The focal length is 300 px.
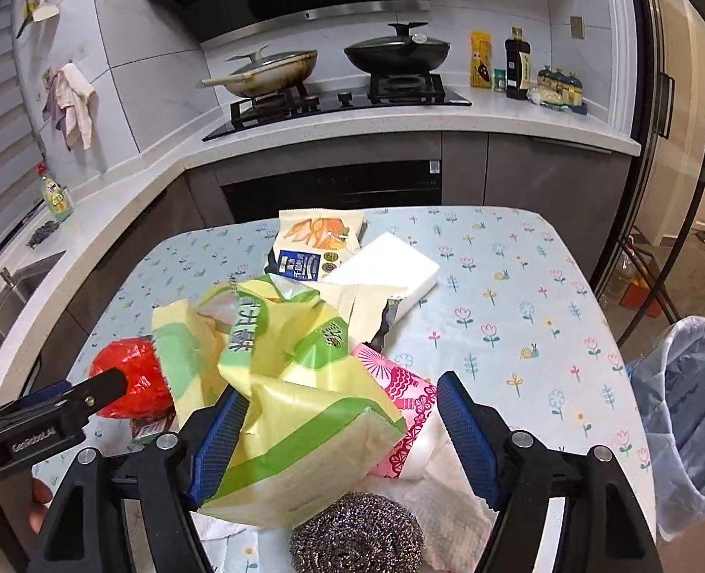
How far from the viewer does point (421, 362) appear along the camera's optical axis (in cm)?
24.6

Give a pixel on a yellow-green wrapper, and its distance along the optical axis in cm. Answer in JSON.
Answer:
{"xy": [303, 414], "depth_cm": 9.9}

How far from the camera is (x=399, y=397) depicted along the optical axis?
0.156 meters

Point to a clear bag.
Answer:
[688,404]

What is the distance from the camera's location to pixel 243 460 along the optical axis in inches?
3.77

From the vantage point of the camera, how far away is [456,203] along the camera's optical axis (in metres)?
0.772

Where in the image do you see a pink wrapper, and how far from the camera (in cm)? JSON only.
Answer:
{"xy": [404, 394], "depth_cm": 15.8}

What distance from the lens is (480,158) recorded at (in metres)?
0.671

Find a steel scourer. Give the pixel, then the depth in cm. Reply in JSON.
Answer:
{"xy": [357, 547], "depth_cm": 12.1}

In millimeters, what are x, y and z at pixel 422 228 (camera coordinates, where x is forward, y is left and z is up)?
(383, -90, 74)

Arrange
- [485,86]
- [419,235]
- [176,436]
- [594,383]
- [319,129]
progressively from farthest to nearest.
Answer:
1. [485,86]
2. [319,129]
3. [419,235]
4. [594,383]
5. [176,436]

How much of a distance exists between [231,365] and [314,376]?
1.37 inches

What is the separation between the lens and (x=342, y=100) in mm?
718

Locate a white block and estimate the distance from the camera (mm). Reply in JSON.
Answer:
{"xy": [387, 270], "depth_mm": 279}

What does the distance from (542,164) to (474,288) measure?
2.002 ft

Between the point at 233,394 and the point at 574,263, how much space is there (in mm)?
383

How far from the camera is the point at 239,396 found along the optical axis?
9.7 centimetres

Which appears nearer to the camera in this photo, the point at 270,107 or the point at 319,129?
the point at 319,129

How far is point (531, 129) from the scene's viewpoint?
57.9cm

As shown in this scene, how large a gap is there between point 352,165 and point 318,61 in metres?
0.645

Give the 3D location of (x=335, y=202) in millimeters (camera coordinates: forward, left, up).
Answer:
(801, 45, 226)

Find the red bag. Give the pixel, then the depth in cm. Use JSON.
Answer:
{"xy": [135, 379], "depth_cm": 16.7}
